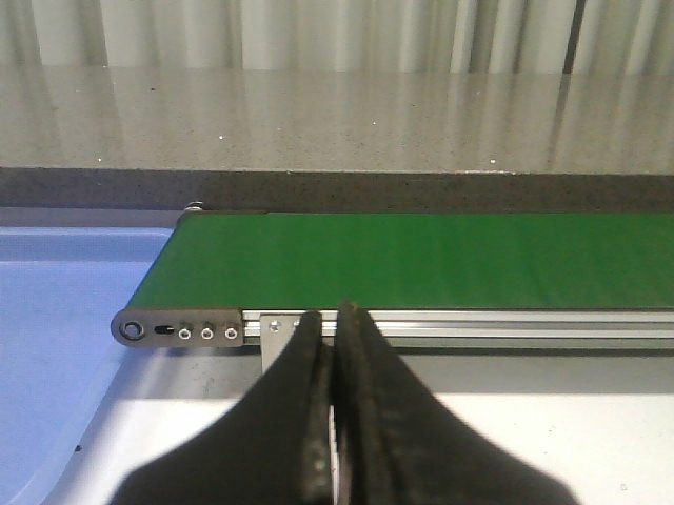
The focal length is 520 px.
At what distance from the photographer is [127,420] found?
0.334m

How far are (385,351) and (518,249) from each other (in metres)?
0.334

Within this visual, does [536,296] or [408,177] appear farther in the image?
[408,177]

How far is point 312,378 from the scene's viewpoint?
8.9 cm

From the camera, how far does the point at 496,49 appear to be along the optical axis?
3.592 ft

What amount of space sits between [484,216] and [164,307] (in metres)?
0.280

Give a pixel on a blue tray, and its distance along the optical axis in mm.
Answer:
[64,316], 436 mm

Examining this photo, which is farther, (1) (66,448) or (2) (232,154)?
(2) (232,154)

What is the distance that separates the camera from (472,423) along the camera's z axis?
0.338 metres

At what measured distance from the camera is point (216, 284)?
356 millimetres

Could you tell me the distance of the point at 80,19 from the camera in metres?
1.069

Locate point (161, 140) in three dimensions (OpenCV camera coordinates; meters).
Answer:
(-0.198, -0.100, 0.584)

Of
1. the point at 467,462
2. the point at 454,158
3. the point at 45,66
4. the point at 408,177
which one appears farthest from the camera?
the point at 45,66

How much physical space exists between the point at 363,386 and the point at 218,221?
38.1 cm

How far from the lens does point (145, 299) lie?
33.9 centimetres

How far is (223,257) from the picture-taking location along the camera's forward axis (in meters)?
0.392

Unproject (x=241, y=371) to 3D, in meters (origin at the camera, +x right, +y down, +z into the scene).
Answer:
(-0.070, 0.104, 0.376)

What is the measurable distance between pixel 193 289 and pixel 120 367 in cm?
6.7
